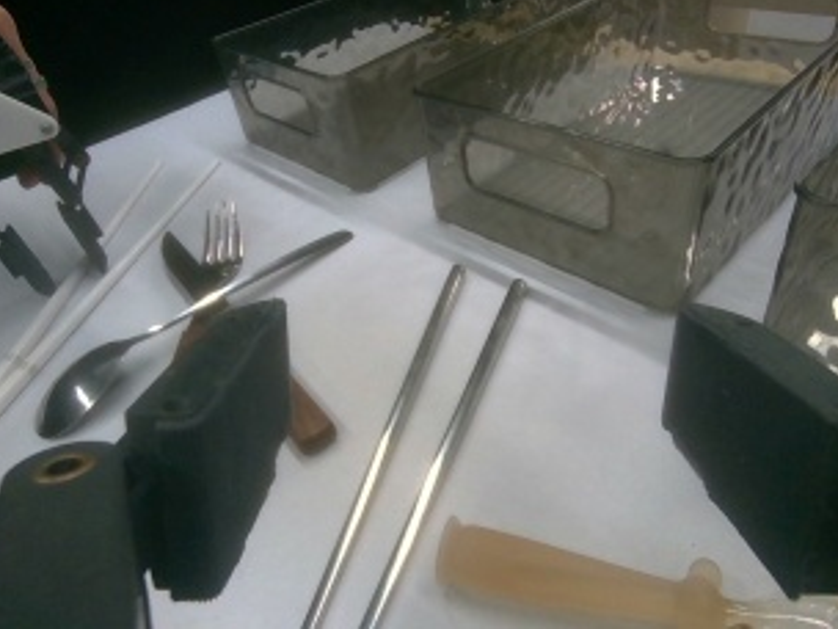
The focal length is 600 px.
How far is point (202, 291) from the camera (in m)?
0.317
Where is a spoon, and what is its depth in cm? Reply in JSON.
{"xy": [81, 387], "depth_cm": 26.7}
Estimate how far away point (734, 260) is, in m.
0.286
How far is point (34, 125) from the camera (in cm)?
25.3
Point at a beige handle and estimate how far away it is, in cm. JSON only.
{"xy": [508, 566], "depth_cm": 17.5}
